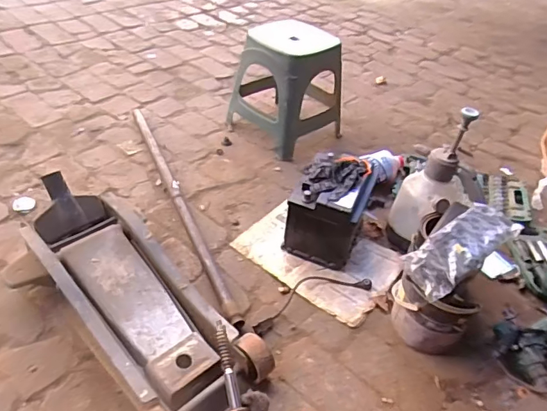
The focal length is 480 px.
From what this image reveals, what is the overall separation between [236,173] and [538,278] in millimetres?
818

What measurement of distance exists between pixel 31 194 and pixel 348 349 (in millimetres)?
891

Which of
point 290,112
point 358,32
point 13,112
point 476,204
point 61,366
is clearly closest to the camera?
point 61,366

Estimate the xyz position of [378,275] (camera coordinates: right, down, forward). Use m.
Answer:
(0.253, 0.168, 1.162)

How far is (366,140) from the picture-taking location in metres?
1.608

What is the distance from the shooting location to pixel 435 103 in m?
1.754

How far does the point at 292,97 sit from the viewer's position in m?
1.361

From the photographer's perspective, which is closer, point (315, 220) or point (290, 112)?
point (315, 220)

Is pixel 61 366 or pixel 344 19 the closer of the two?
pixel 61 366

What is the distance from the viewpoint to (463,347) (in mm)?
1003

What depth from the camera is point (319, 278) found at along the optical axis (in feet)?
3.722

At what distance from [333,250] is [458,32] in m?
1.551

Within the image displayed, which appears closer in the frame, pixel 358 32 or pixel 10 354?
pixel 10 354

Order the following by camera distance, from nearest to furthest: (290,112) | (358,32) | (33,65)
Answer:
(290,112) → (33,65) → (358,32)

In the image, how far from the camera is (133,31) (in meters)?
2.001

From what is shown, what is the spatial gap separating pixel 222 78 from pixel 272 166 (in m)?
0.516

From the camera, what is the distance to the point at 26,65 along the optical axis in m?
1.748

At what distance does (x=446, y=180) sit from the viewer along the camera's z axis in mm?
1132

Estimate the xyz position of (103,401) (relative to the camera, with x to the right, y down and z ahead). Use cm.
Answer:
(-31.1, 35.9, 87.9)

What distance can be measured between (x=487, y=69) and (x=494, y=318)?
1216 millimetres

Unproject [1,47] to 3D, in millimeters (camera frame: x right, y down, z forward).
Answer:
(-1043, -604, 1841)

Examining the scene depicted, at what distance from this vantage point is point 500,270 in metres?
1.210

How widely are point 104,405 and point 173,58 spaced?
1.378 meters
